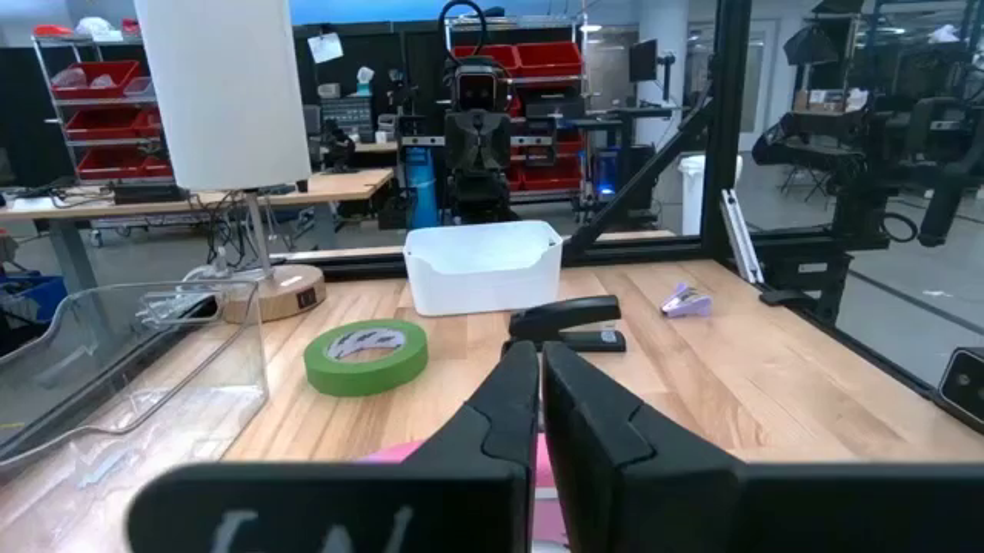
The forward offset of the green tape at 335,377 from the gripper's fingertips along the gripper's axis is 30 cm.
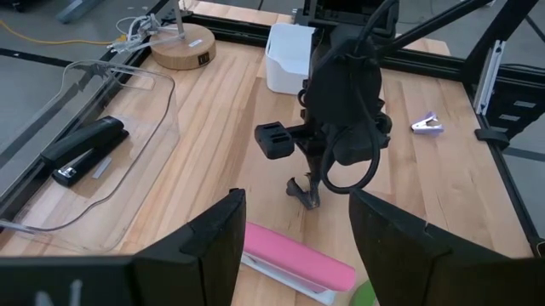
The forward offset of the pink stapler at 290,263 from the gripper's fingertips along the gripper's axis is 14 cm.
